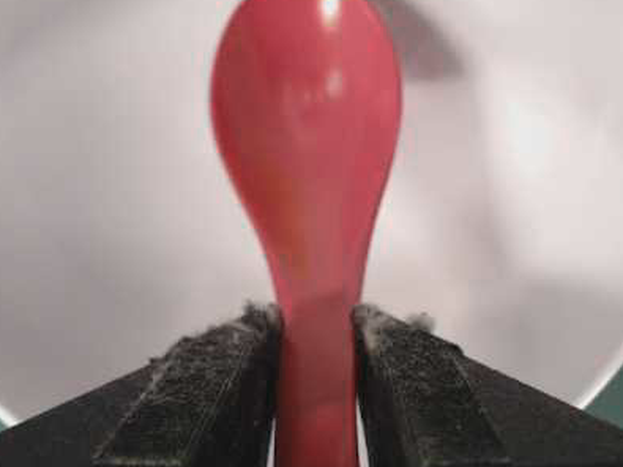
**Question:** Depth reading at pixel column 21, row 346?
**Answer:** 8.2 in

**Question:** Depth check: which is nearer the camera, pixel column 609, row 395 or pixel column 571, row 267?
**Answer:** Pixel column 571, row 267

**Question:** Estimate, in the real 3D scene, the distance from pixel column 21, row 346 to pixel column 153, row 242.
**Answer:** 1.6 in

**Question:** Looking at this photo, would you say pixel column 153, row 242 is nearer to the camera than pixel column 587, row 256? True or false?
**Answer:** False

**Question:** What's the 3D distance pixel column 172, row 92 to pixel column 609, row 395?
**Answer:** 4.9 in

**Question:** Distance of pixel column 81, row 253 from the lens?
**Answer:** 8.9 in

**Question:** How far is pixel column 172, row 92 from me, looking through this camera?
**Answer:** 9.2 in

**Question:** how far is pixel column 81, row 253 from pixel column 587, row 256 in real life
**Answer:** 4.2 in

